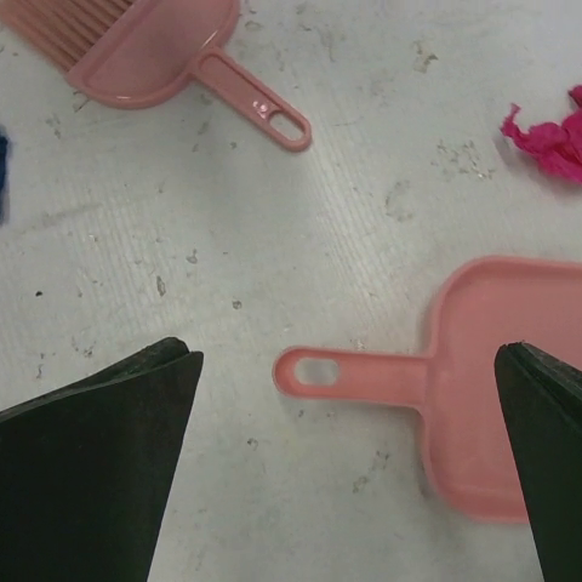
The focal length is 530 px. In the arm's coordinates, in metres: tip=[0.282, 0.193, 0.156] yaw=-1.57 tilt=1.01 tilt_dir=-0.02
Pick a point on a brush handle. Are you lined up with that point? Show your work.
Brush handle: pixel (221, 73)
Where the gripper would land if lowered vertically: (338, 358)
Error right in the picture ≈ -0.071 m
Error up in the picture ≈ 0.169 m
Picture right, in the arm's axes = (cos(yaw), sin(yaw)) = (cos(-1.57), sin(-1.57)) = (0.001, -1.000)
Picture up, in the arm's axes = (-sin(yaw), cos(yaw)) = (1.000, 0.001)
Move = error right × picture right + error up × picture up = -0.071 × (0.001, -1.000) + 0.169 × (1.000, 0.001) = (0.169, 0.071) m
Goal = tip + move = (0.282, 0.193) + (0.169, 0.071) = (0.451, 0.264) m
Length of the move = √(0.169² + 0.071²) = 0.183 m
Lined up (within 0.02 m)? 0.183 ≥ 0.02, so no
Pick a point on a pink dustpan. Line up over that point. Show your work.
Pink dustpan: pixel (549, 303)
Where the gripper would land if lowered vertically: (338, 358)
Error right in the picture ≈ 0.124 m
Error up in the picture ≈ 0.032 m
Picture right, in the arm's axes = (cos(yaw), sin(yaw)) = (cos(-1.57), sin(-1.57)) = (0.001, -1.000)
Picture up, in the arm's axes = (-sin(yaw), cos(yaw)) = (1.000, 0.001)
Move = error right × picture right + error up × picture up = 0.124 × (0.001, -1.000) + 0.032 × (1.000, 0.001) = (0.032, -0.124) m
Goal = tip + move = (0.282, 0.193) + (0.032, -0.124) = (0.314, 0.069) m
Length of the move = √(0.032² + (-0.124)²) = 0.128 m
Lined up to begin with (within 0.02 m)? 0.128 ≥ 0.02, so no
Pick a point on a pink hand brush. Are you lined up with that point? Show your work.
Pink hand brush: pixel (132, 47)
Where the gripper would land if lowered vertically: (338, 358)
Error right in the picture ≈ -0.123 m
Error up in the picture ≈ 0.183 m
Picture right, in the arm's axes = (cos(yaw), sin(yaw)) = (cos(-1.57), sin(-1.57)) = (0.001, -1.000)
Picture up, in the arm's axes = (-sin(yaw), cos(yaw)) = (1.000, 0.001)
Move = error right × picture right + error up × picture up = -0.123 × (0.001, -1.000) + 0.183 × (1.000, 0.001) = (0.183, 0.123) m
Goal = tip + move = (0.282, 0.193) + (0.183, 0.123) = (0.465, 0.316) m
Length of the move = √(0.183² + 0.123²) = 0.220 m
Lined up (within 0.02 m)? 0.220 ≥ 0.02, so no
